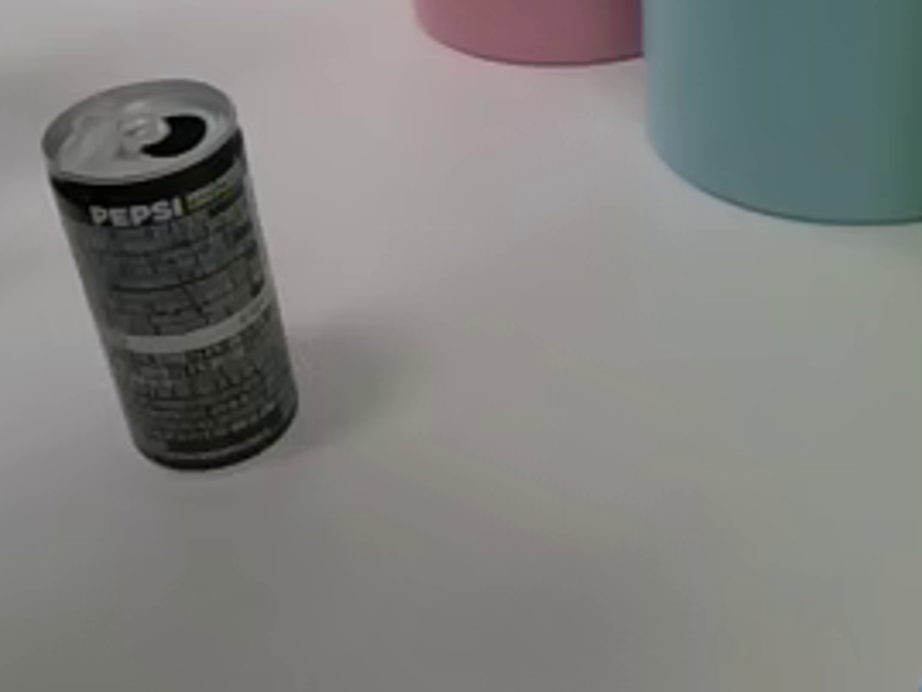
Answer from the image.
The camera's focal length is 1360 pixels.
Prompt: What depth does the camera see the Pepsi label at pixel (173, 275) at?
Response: Its depth is about 35.2 centimeters.

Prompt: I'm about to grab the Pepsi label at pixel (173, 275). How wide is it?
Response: Approximately 4.9 centimeters.

